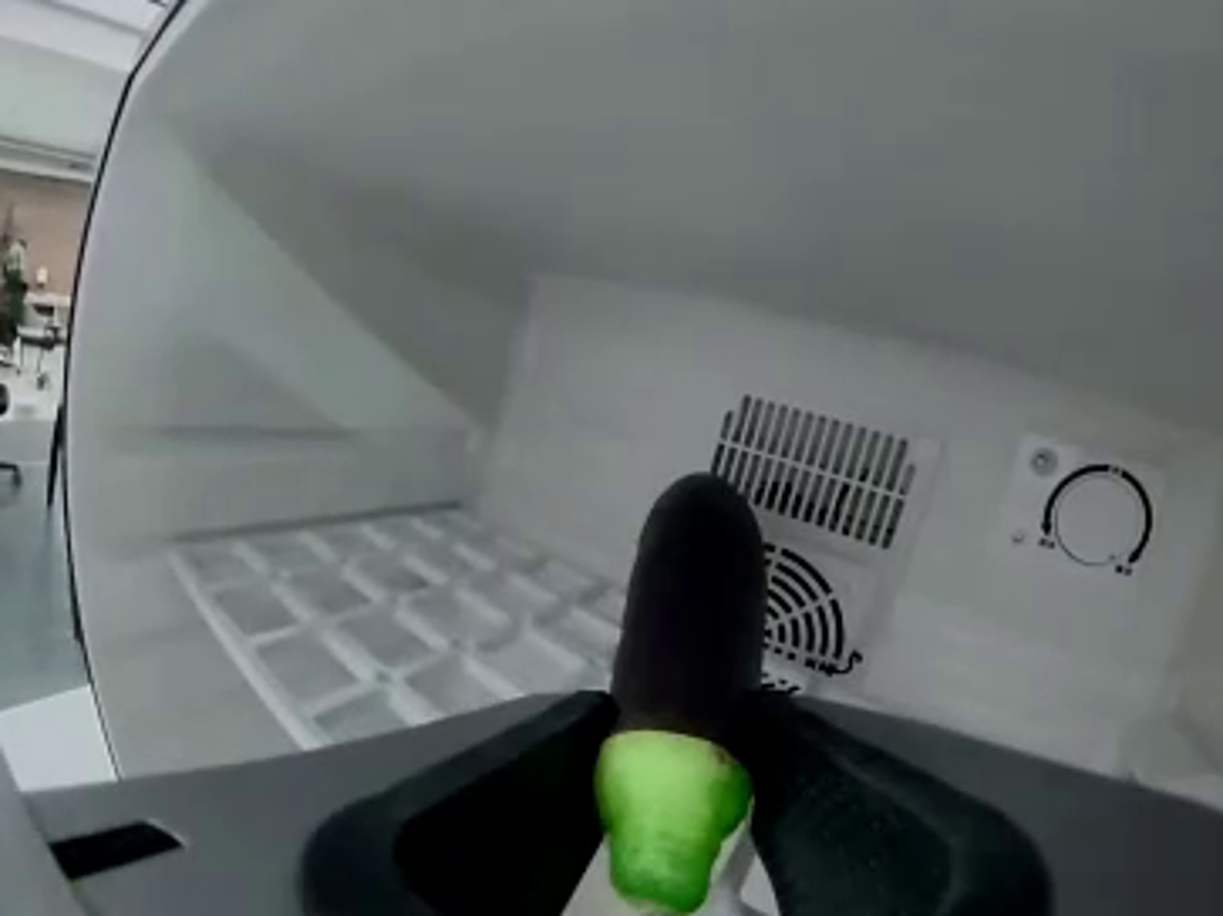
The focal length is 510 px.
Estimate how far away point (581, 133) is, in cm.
9.3
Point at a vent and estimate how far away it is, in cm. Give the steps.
Location: (827, 473)
Opposite edges: (719, 440), (909, 499)
Apparent span = √((909 - 719)² + (499 - 440)²) = 199 px
Real span ≈ 8.6 cm
Distance = focal length · real span / apparent span = 510 · 8.6 / 199 = 22.0 cm
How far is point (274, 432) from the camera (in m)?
0.172
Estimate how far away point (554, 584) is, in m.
0.223
